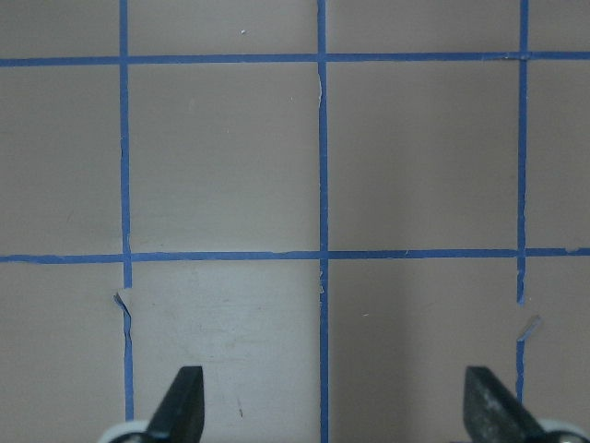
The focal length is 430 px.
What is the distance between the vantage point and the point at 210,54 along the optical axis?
20.31 inches

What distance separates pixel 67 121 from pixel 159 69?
128 mm

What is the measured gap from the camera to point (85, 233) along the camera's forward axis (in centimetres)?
52.2

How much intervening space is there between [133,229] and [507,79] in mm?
490

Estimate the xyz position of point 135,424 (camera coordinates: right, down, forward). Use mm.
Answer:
(-203, 252, 528)

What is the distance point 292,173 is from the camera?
20.43 inches

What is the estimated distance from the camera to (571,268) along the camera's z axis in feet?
1.72

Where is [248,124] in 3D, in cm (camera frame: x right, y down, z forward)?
(-6.2, -11.7, 51.8)

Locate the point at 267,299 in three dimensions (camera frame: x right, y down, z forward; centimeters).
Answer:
(-3.8, 9.7, 52.3)

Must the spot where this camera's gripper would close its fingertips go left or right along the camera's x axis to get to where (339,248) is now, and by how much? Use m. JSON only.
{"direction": "right", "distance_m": 0.038}

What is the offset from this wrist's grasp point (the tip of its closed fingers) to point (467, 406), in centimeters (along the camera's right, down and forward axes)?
(4.5, 0.4, -1.8)

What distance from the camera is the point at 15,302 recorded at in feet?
1.72

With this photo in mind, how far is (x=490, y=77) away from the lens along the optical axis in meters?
0.52

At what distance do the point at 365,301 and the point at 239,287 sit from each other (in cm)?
15.6

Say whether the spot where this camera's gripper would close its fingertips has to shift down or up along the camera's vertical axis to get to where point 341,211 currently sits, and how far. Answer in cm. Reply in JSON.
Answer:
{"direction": "up", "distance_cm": 6.9}

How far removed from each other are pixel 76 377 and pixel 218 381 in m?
0.17

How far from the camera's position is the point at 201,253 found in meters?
0.52

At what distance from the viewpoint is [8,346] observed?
52.6 cm

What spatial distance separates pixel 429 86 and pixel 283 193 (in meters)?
0.22

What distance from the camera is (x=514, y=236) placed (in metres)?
0.52

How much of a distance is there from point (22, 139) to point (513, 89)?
0.60 metres

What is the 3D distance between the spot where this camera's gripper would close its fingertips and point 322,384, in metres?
0.39
